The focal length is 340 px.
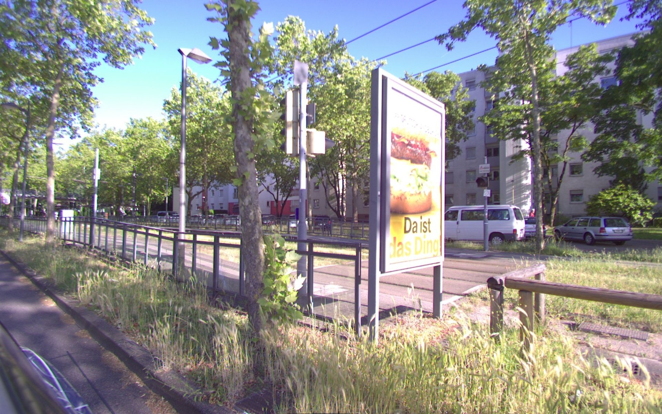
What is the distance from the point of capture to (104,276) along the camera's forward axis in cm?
710

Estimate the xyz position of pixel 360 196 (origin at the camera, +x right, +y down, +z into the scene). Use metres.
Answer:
(4.63, -1.27, 45.76)

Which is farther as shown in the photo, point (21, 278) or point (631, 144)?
point (631, 144)

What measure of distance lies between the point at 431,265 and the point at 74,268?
8820mm

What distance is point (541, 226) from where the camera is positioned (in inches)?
588

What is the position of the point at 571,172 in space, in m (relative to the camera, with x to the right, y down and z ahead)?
(25.82, -3.38, 36.23)

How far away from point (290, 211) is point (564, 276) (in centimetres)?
5397

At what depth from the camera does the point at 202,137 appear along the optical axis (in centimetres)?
2880

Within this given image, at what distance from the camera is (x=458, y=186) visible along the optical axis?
140 feet

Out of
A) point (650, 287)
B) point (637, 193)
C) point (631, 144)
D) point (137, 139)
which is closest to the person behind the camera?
point (650, 287)

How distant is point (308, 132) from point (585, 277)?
6.55 meters

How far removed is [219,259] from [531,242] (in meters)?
10.8

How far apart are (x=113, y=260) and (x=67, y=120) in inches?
860

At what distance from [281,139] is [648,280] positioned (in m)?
33.0

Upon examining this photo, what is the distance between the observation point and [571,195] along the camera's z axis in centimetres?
3614

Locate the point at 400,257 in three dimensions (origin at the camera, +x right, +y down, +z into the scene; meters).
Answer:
(2.50, 1.70, 11.59)

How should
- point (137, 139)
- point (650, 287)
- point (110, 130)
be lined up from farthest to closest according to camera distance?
1. point (110, 130)
2. point (137, 139)
3. point (650, 287)

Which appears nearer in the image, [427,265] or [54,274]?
[54,274]

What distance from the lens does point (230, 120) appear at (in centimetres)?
342

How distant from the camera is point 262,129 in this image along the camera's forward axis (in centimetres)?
340

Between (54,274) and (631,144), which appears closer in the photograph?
(54,274)

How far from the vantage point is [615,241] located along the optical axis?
55.5 feet

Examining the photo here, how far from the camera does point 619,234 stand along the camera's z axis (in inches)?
659
